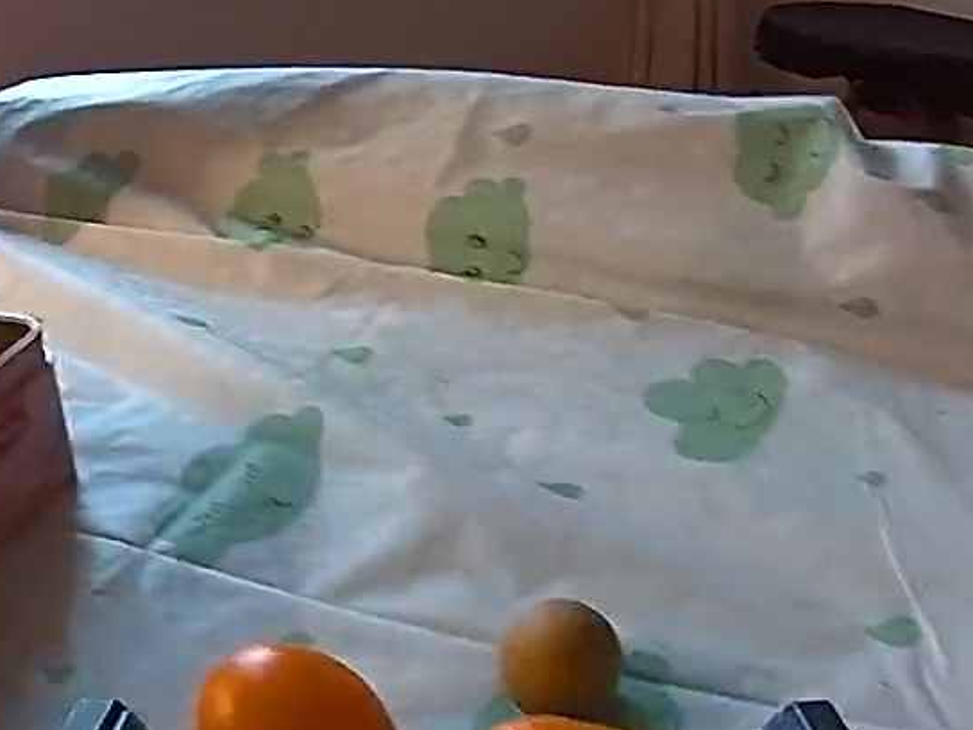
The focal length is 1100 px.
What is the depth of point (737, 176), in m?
0.41
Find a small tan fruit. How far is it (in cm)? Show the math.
Position in the image: (562, 655)
Edges: (497, 656), (624, 664)
Apparent size = √((624 − 497)² + (664 − 656)²) = 127 px
Actual size ≈ 2.6 cm
Distance from the camera = focal length × actual size ÷ apparent size = 1100 × 2.6 ÷ 127 = 22.5 cm
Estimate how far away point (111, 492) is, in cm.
30.4
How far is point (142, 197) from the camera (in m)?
0.47
